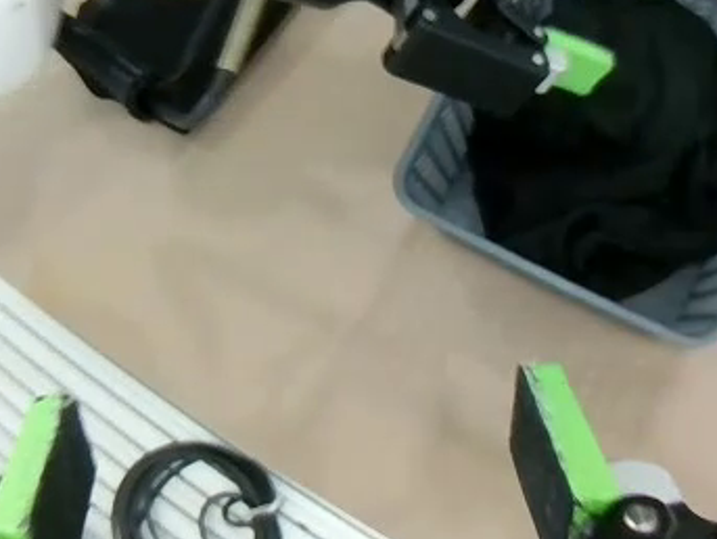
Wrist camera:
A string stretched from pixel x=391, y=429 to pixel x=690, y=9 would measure forty centimetres.
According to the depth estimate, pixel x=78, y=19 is sixty-three centimetres from the camera.
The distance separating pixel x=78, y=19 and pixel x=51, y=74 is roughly eight centimetres.
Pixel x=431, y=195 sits fifty-four centimetres from the camera.
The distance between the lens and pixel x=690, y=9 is fifty-three centimetres.
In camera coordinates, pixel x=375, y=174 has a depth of sixty centimetres.
